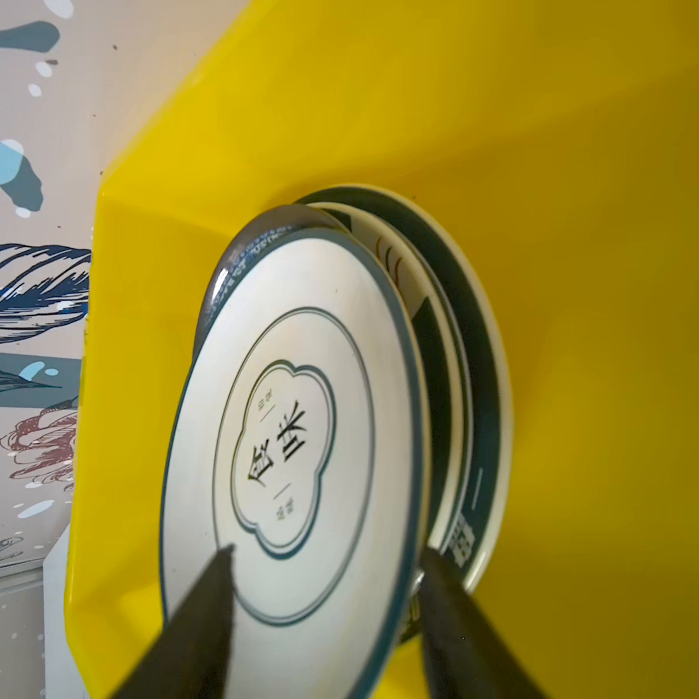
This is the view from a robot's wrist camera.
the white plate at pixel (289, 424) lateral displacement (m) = 0.015 left
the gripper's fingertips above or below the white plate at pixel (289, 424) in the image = below
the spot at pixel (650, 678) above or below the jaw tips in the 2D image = below
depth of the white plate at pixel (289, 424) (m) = 0.161
